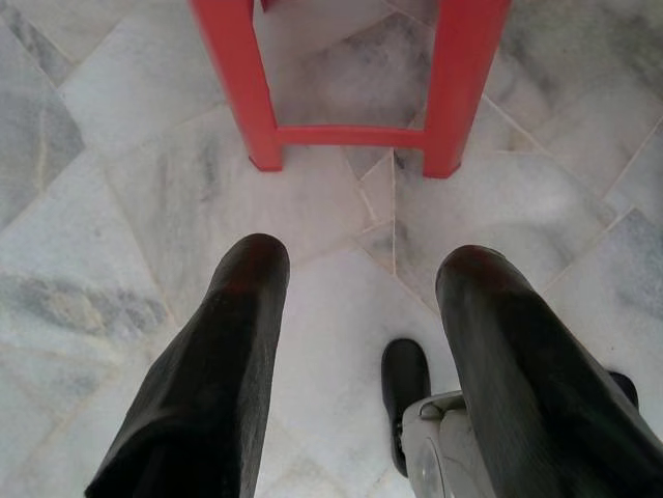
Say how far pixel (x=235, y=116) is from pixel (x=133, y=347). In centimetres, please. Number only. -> 40.0
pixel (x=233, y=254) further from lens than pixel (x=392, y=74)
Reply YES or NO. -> NO
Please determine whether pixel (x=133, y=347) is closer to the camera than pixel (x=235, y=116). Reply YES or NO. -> NO
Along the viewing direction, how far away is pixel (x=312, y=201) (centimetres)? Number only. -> 66.7
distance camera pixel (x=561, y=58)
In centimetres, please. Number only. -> 67.0
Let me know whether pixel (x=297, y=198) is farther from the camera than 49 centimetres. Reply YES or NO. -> YES
